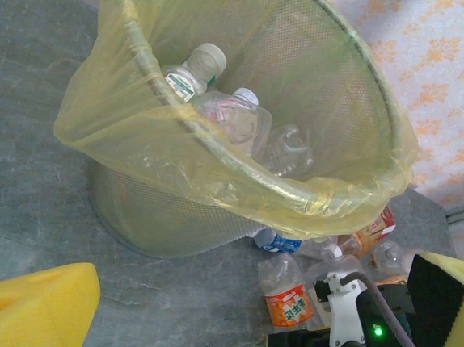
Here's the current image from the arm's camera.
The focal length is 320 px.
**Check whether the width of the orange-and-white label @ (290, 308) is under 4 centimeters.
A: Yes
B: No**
B

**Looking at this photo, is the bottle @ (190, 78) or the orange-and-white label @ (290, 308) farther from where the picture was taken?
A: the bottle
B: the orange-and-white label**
B

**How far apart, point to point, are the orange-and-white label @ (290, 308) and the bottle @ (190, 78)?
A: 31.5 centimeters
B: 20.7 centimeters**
A

